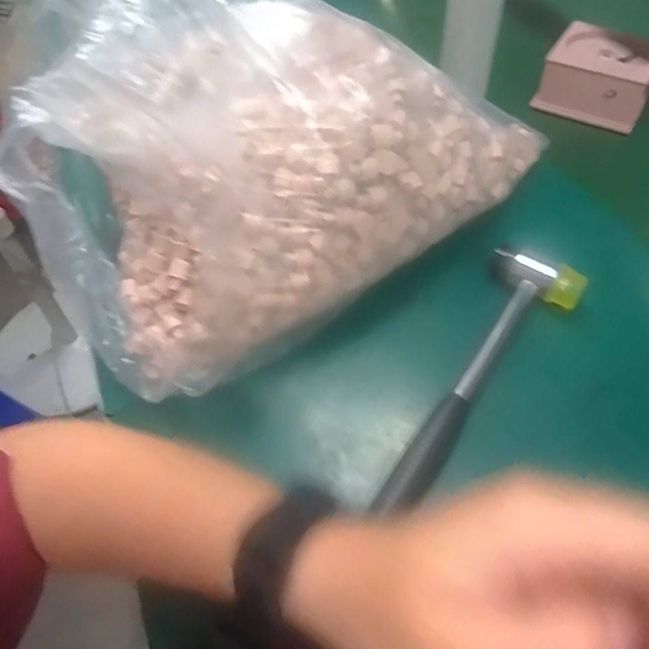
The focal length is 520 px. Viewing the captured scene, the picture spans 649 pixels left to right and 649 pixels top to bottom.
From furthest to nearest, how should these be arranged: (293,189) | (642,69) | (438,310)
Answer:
(642,69), (438,310), (293,189)

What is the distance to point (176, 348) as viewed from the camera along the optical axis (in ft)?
1.216

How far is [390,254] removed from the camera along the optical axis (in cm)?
38.2

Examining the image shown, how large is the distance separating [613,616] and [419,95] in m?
0.339

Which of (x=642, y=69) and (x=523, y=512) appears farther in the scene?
(x=642, y=69)

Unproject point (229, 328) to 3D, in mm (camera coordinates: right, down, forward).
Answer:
(-65, 2, 366)

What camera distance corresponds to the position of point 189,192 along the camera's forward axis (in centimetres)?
35.6

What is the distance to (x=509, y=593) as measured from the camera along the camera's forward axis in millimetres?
144

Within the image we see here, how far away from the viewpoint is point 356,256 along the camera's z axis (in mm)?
367

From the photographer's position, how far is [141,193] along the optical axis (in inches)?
15.24

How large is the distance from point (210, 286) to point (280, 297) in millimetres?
47

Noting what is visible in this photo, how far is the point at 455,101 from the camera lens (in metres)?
0.411

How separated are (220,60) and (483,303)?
0.886ft

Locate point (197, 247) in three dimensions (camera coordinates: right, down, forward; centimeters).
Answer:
(-8.4, -5.3, 35.3)

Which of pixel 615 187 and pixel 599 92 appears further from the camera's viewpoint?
pixel 615 187

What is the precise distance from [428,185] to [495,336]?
4.70 inches

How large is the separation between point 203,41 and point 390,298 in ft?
0.736

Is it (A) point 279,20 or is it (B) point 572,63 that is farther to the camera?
(B) point 572,63

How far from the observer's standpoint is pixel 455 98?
1.375 feet

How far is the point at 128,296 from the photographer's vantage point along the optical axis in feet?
1.254

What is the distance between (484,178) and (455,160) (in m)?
0.037

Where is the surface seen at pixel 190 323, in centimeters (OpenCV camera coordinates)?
(-9.2, -0.2, 36.5)

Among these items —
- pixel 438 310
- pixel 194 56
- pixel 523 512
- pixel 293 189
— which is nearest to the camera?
pixel 523 512
